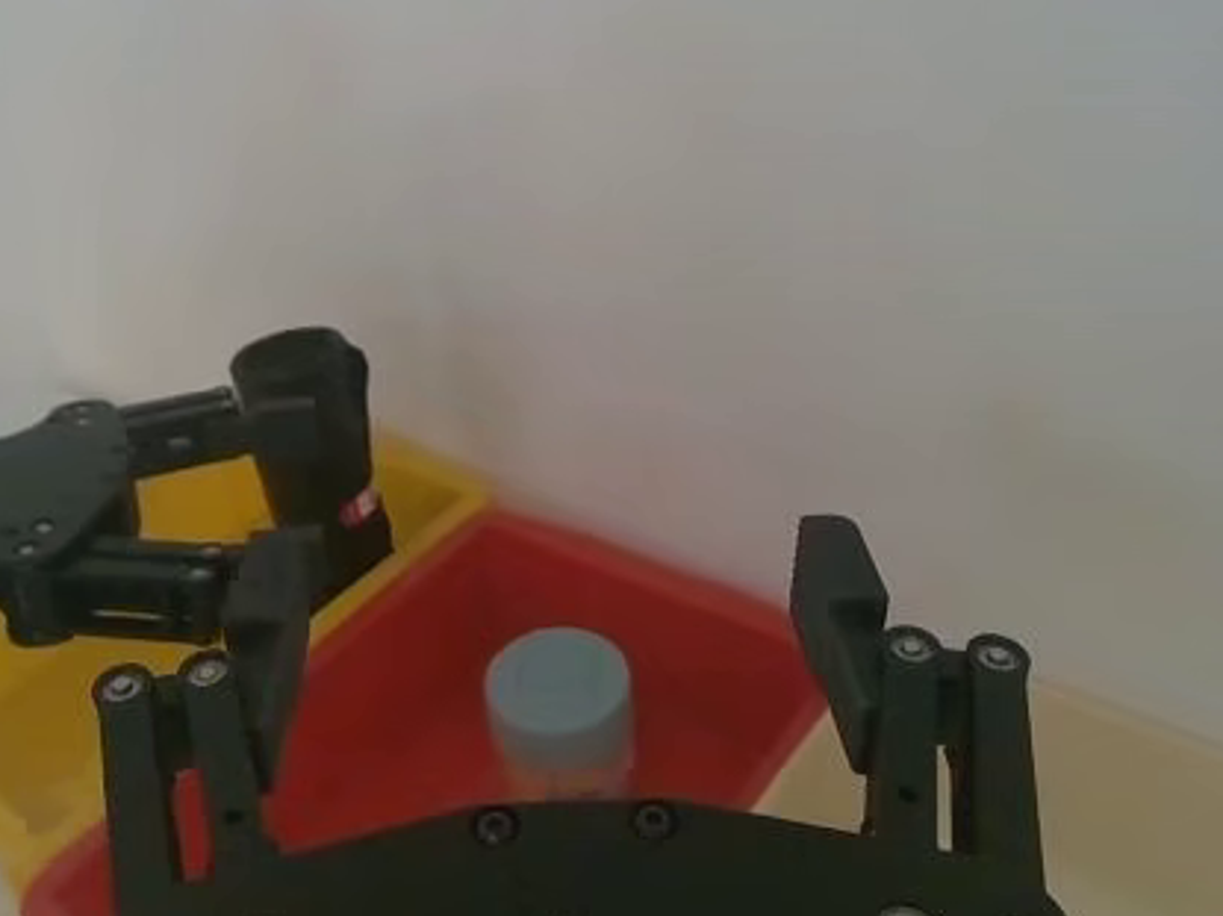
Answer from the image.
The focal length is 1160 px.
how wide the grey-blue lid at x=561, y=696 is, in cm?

4.9 centimetres

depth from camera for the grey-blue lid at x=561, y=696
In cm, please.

38.9 centimetres

